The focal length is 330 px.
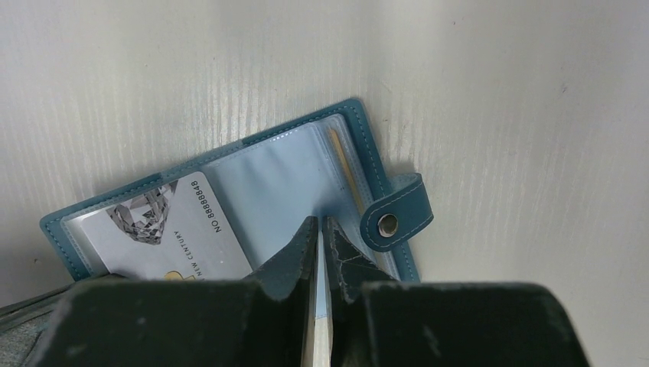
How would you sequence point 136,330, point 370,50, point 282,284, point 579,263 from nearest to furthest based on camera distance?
point 136,330
point 282,284
point 370,50
point 579,263

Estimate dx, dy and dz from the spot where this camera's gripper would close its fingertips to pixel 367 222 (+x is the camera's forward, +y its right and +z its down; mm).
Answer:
(-7, 21, 0)

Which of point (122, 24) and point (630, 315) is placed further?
point (630, 315)

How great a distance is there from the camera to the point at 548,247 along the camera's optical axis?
16.2 cm

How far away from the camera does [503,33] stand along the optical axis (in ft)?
0.449

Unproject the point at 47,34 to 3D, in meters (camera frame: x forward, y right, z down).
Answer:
(0.150, -0.126, -0.069)

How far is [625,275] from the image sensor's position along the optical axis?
163 mm

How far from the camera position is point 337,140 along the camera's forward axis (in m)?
0.152

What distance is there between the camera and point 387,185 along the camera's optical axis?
0.158 metres

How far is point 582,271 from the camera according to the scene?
16.4cm

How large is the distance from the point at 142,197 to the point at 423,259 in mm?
139

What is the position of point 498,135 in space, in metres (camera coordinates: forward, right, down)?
(0.148, 0.079, -0.022)

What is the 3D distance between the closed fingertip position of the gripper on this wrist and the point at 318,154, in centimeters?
3.1

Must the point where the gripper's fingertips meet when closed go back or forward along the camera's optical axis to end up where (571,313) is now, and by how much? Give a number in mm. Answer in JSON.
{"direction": "forward", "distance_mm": 22}

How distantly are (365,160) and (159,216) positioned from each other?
0.325 feet

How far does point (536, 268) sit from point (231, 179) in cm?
15.8

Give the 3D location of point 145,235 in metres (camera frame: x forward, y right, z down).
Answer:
(0.152, -0.082, 0.024)

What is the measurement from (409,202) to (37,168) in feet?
0.619

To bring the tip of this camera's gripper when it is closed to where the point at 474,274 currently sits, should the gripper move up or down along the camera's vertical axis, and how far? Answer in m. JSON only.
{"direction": "down", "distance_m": 0.029}

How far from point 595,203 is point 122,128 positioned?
0.752ft

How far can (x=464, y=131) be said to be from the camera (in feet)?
0.489

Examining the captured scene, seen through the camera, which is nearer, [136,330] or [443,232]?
[136,330]

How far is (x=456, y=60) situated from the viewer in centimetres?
14.1

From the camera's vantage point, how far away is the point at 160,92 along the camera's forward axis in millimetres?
154

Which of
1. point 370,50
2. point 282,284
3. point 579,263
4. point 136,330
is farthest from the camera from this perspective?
point 579,263

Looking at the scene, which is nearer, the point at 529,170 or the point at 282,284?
the point at 282,284

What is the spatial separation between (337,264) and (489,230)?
0.106 m
